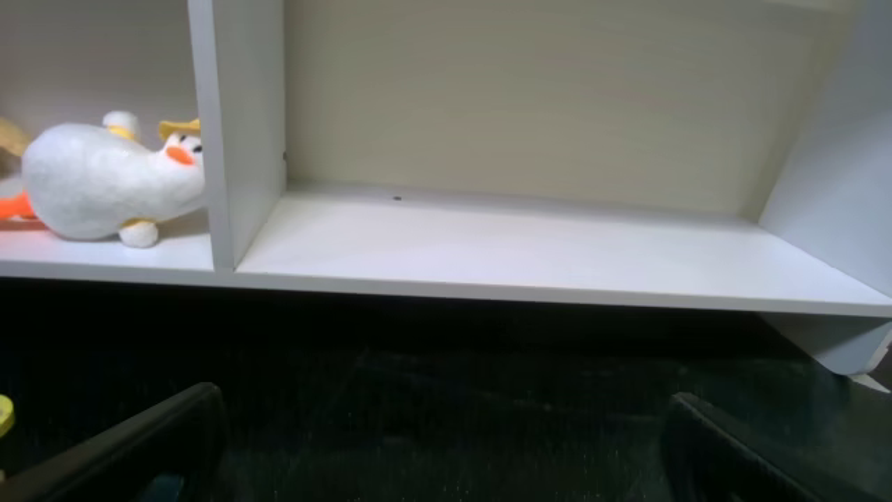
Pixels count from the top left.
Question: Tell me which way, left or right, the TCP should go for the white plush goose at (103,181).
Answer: Left.

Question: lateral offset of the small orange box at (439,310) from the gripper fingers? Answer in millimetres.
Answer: No small orange box visible.

